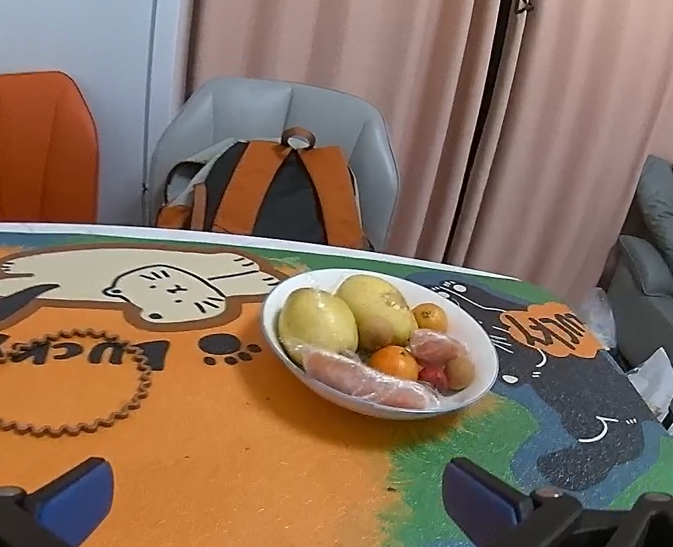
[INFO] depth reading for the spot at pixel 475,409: 0.4 meters
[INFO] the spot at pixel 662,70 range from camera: 1.7 meters
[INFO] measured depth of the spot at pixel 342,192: 0.9 meters
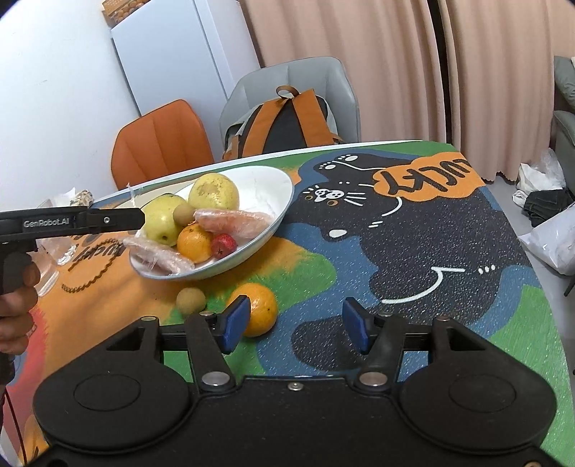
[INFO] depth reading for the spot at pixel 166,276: 0.2 meters
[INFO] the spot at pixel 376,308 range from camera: 0.2 meters
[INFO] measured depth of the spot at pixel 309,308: 0.2 meters
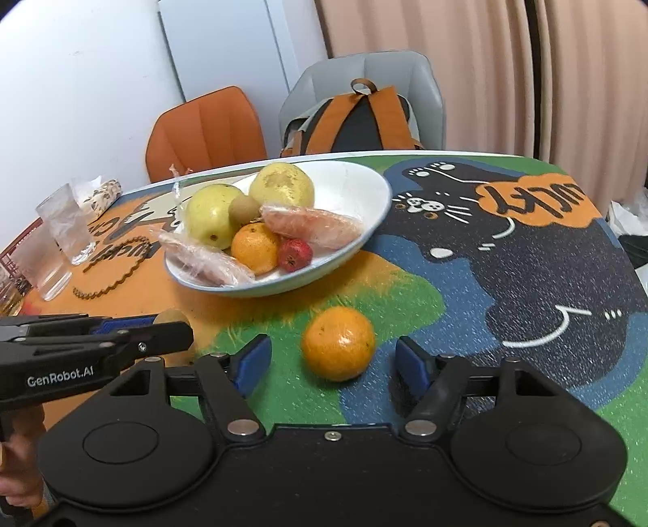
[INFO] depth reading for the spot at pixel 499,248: 0.2 meters
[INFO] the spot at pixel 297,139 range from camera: 0.7 meters
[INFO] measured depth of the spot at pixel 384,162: 0.4 meters
